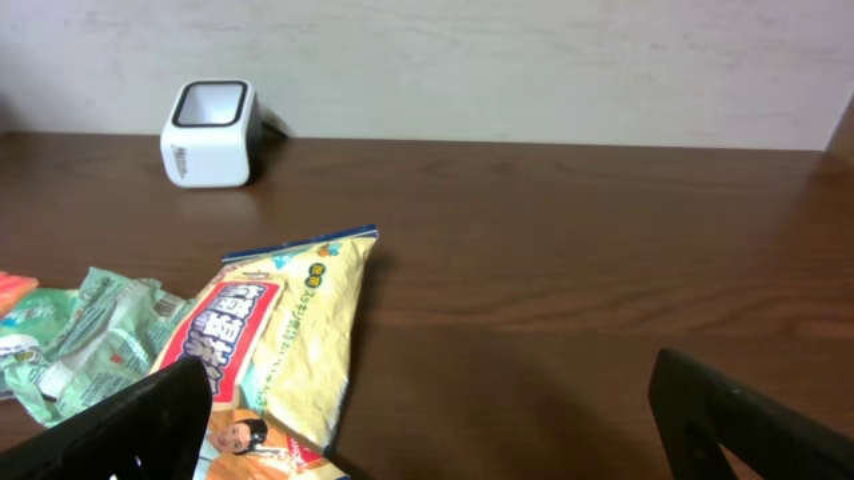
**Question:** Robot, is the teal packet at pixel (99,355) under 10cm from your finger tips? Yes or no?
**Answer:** No

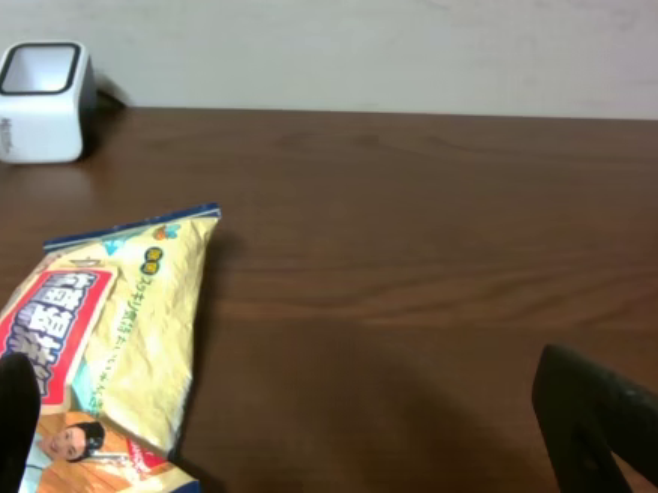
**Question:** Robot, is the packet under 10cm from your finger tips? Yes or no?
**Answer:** No

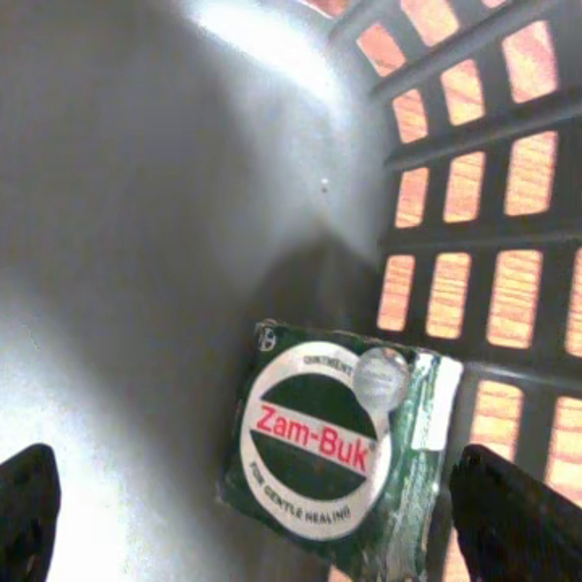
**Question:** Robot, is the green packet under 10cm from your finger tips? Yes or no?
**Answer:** Yes

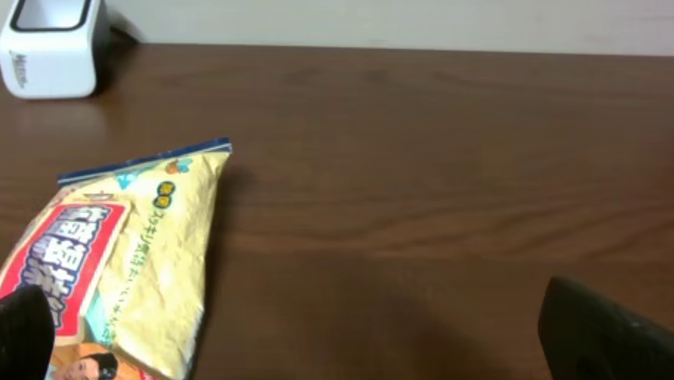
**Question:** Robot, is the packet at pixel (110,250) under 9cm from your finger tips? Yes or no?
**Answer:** No

